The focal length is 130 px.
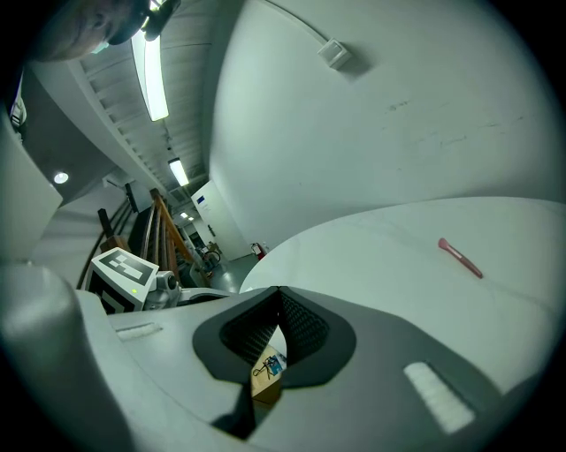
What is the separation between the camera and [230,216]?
290.9cm

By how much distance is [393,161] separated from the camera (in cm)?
34.3

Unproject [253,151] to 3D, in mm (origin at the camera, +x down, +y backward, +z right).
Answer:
(-561, -959, -216)

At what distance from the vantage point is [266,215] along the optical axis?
4.505 feet

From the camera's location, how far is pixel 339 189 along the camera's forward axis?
0.577 meters

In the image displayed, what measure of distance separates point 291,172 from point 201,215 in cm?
316.6

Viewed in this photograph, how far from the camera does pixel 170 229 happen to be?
7.475ft

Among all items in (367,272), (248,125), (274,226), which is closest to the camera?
(367,272)

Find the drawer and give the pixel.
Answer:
(264, 378)

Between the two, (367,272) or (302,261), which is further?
(302,261)

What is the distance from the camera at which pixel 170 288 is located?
12.4cm

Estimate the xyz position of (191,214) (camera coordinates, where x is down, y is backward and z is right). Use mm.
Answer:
(-297, -3915, -2944)

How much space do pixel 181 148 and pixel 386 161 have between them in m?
2.881

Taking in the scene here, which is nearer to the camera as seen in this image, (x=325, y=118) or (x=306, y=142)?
(x=325, y=118)

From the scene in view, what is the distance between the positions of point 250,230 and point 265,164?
1417 mm

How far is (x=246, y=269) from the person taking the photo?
2516 mm

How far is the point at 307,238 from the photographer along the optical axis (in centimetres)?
55.3

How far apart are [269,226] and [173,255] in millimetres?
1860
